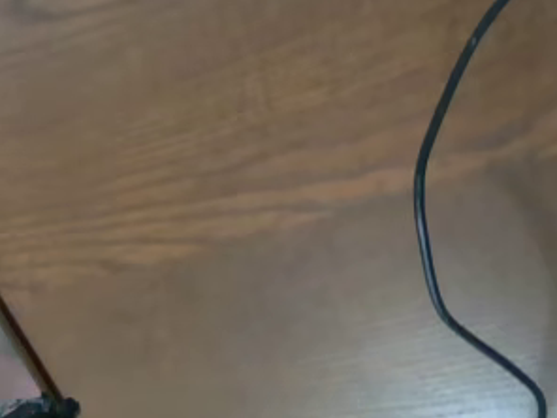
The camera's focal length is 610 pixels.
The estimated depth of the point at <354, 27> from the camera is 419 millimetres.
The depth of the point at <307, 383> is 434 millimetres.
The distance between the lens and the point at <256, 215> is 453 millimetres.
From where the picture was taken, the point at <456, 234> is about 386 millimetres away.
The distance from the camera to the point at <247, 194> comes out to 457 millimetres.
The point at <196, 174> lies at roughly 478 millimetres from the camera.
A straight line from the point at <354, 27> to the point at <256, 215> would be 151 millimetres long.
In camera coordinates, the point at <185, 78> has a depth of 483 millimetres.
